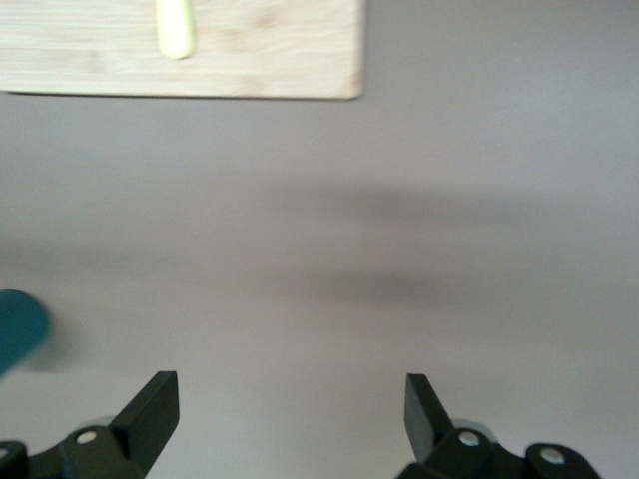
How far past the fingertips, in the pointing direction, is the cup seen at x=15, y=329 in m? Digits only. 0.215
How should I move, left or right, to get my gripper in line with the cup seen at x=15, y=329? left
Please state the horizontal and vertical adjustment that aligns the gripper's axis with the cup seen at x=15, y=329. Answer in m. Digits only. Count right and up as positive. [-0.292, -0.053]
